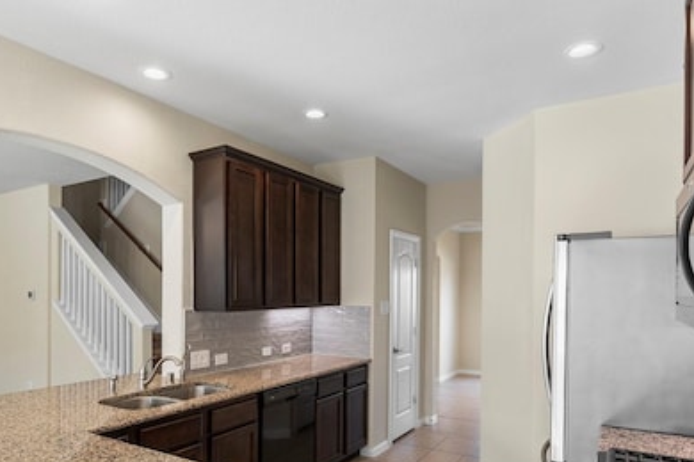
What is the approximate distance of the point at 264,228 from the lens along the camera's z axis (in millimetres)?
3800

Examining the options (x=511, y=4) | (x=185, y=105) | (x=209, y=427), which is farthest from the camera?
(x=185, y=105)

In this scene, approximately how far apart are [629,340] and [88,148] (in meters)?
2.90

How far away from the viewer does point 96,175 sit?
5.24 m

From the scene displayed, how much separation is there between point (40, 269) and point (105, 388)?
344 cm

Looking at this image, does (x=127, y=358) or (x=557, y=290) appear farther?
(x=127, y=358)

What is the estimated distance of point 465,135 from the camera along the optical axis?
4110mm

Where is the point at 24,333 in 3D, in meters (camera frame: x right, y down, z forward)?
(-3.87, 1.23, 5.78)

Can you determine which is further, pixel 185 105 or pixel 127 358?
pixel 127 358

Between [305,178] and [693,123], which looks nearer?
[693,123]

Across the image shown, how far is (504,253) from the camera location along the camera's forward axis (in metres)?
3.91

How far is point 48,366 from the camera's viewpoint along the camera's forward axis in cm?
546

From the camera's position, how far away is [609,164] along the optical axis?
10.9ft

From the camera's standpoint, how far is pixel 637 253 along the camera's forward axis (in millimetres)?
2236

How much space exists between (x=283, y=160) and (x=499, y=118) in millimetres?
1900

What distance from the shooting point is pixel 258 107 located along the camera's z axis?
343 centimetres

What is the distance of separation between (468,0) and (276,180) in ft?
7.07

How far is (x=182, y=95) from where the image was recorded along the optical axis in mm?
3189

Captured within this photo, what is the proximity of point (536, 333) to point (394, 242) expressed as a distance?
1.88 meters

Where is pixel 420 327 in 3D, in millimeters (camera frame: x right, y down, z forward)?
(825, 1106, 5591)

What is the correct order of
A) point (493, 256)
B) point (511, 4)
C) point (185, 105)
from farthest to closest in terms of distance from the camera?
point (493, 256) > point (185, 105) > point (511, 4)

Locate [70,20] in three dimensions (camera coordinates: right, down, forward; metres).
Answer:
(-1.26, -0.95, 2.30)

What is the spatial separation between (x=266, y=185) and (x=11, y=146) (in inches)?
97.4
